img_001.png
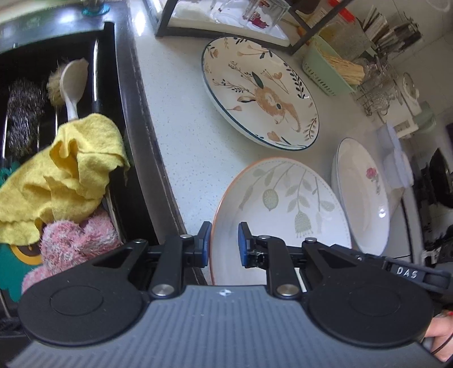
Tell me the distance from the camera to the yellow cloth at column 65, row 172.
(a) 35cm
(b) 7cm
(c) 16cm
(c) 16cm
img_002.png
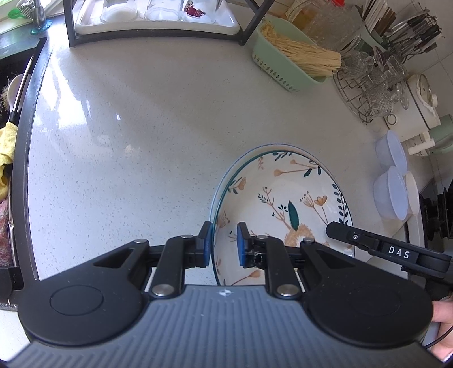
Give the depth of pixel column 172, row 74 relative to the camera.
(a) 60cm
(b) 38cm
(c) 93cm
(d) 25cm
(d) 25cm
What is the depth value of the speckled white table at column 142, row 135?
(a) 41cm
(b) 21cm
(b) 21cm
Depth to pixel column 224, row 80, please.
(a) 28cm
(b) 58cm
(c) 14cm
(a) 28cm
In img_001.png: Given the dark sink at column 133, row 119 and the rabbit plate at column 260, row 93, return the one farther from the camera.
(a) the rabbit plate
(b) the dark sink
(a) the rabbit plate
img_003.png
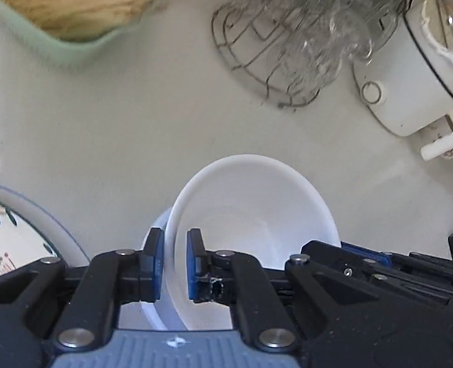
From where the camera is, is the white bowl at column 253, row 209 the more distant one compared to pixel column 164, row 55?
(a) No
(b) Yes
(a) No
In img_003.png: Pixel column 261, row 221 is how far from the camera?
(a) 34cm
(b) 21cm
(b) 21cm
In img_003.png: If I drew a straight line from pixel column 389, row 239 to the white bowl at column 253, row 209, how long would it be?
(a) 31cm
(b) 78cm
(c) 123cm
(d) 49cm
(a) 31cm
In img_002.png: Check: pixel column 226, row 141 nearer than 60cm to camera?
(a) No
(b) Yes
(b) Yes
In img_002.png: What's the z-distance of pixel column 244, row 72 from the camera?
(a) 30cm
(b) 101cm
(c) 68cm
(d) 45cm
(a) 30cm
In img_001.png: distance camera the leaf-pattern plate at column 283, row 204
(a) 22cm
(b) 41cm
(a) 22cm
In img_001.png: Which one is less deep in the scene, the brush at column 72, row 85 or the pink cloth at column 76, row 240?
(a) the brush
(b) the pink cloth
(b) the pink cloth
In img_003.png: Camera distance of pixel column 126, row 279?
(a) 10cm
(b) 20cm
(a) 10cm
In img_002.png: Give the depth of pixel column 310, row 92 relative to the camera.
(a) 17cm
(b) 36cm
(b) 36cm
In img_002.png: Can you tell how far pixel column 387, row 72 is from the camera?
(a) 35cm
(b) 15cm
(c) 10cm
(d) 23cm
(a) 35cm
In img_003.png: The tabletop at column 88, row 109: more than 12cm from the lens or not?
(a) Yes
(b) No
(a) Yes
